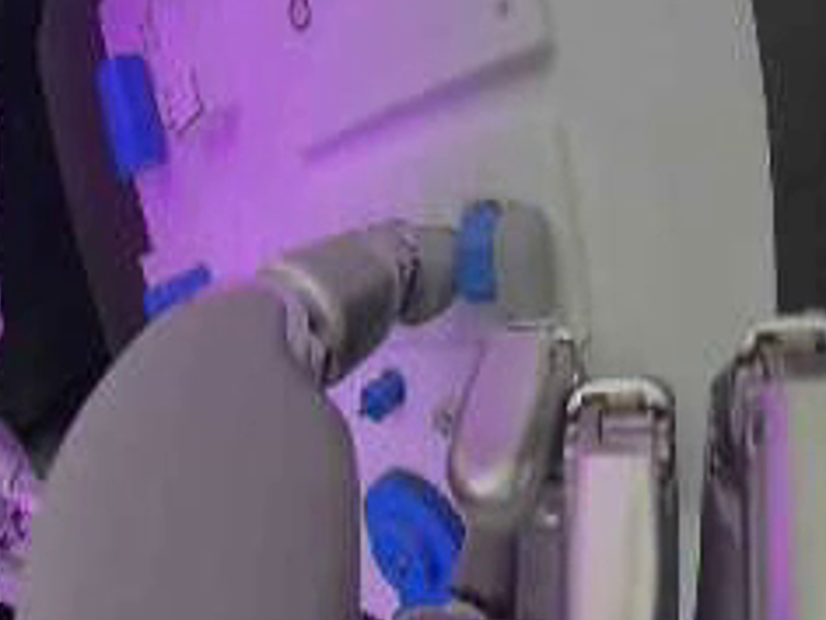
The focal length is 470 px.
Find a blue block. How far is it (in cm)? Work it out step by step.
Pixel: (124, 78)
Edge pixels: (116, 54), (144, 166)
Size in the image = √((144 - 116)² + (166 - 54)²) = 115 px
Actual size ≈ 6.3 cm
Depth = focal length × actual size / size in the image = 470 × 6.3 / 115 = 25.7 cm
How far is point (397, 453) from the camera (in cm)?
20.6
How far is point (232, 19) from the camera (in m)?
0.179
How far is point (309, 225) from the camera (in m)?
0.192
